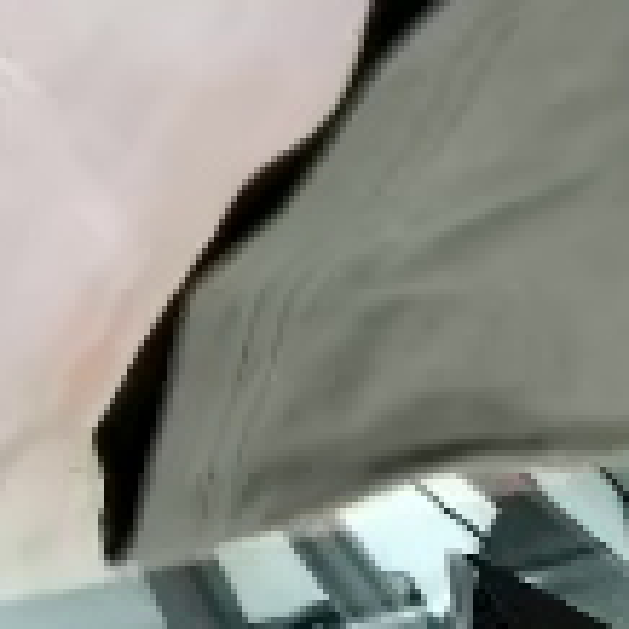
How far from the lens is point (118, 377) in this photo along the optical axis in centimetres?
24.5

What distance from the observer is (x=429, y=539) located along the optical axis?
0.380 metres

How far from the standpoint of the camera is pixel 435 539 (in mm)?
382

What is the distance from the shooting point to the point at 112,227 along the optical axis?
21.9cm

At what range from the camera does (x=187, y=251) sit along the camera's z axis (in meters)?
0.234

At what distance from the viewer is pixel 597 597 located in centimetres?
49.7

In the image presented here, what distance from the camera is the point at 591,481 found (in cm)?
42.4

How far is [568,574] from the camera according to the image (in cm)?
46.7

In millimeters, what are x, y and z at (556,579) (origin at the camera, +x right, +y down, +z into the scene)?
(80, 88, 462)

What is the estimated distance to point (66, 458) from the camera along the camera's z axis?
25.1 centimetres
